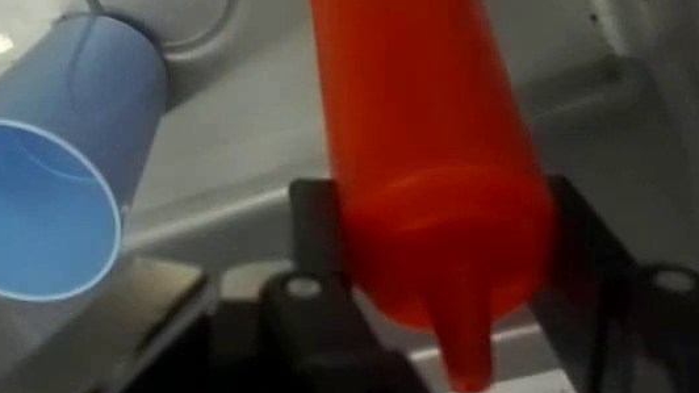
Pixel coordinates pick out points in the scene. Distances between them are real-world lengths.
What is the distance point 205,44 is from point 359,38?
0.293 feet

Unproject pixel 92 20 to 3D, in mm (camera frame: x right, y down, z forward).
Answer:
(-69, -47, 253)

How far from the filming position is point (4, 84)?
0.220 metres

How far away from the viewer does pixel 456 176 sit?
0.145 m

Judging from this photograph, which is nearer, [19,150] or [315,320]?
[315,320]

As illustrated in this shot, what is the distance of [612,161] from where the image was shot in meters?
0.236

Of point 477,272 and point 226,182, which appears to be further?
point 226,182

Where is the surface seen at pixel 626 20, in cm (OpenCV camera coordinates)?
(6.7, -4.3, 23.7)

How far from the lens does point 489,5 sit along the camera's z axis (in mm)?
245

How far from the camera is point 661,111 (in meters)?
0.233

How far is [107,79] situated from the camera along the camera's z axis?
0.762 ft

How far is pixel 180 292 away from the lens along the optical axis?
12.1 centimetres

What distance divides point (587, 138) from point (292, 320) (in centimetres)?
14.5

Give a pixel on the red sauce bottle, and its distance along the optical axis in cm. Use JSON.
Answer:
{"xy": [405, 44], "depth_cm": 17.2}

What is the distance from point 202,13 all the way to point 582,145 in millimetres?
104

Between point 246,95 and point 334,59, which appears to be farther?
point 246,95

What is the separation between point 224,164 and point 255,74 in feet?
0.100

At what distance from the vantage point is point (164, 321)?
0.381ft
